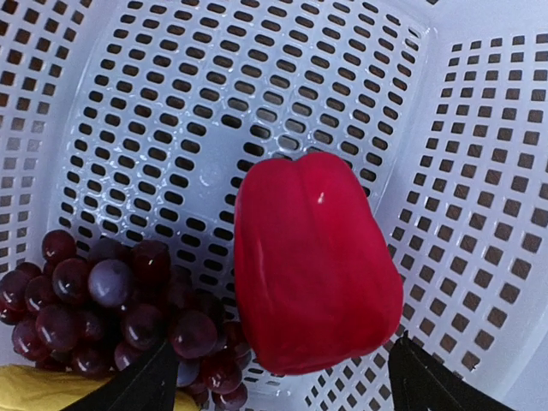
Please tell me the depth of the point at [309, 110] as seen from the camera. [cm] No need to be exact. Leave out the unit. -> 15
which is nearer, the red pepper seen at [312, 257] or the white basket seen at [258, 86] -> red pepper
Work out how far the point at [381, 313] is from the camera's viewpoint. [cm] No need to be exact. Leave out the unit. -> 9
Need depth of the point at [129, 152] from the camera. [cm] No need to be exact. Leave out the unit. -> 14
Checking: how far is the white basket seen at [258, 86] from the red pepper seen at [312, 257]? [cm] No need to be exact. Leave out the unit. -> 9
